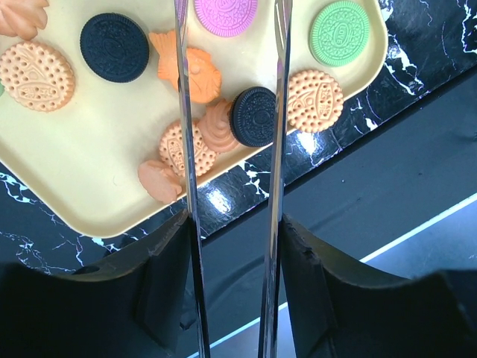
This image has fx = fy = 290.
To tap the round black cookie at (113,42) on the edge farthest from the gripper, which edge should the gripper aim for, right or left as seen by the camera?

left

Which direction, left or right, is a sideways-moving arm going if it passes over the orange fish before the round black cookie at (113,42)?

left

